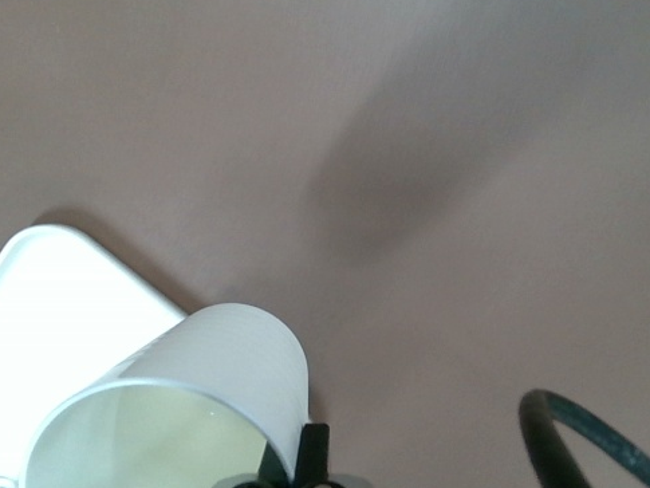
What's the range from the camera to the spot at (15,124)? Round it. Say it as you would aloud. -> Twenty-nine centimetres
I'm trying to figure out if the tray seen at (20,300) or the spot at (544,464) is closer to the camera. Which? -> The spot at (544,464)
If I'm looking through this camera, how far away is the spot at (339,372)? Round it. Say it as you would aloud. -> Thirty-one centimetres
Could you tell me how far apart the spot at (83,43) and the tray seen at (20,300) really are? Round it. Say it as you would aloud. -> Fifteen centimetres
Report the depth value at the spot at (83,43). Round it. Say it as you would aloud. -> Twenty-seven centimetres
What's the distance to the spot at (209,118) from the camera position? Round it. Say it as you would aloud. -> Twenty-eight centimetres
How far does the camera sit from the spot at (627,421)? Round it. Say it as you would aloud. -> Thirty centimetres
